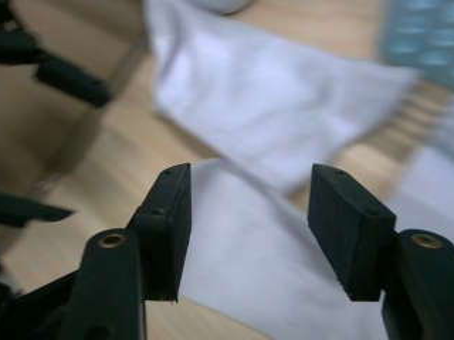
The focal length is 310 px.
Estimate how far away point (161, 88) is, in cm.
19.8
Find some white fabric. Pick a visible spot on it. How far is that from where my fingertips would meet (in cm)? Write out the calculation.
Where the fingertips would meet: pixel (249, 187), depth ≈ 11.2 cm
White fabric: pixel (274, 101), depth ≈ 18.4 cm
Ahead = object depth - fingertip depth = 18.4 - 11.2 = 7.2 cm
Right of the fingertips ≈ 2.1 cm
Down from the fingertips ≈ -4.7 cm
Total distance = sqrt(ahead^2 + right^2 + down^2) = sqrt(7.2^2 + 2.1^2 + (-4.7)^2) = 8.9 cm
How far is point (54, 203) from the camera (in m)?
0.212
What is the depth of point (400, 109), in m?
0.162
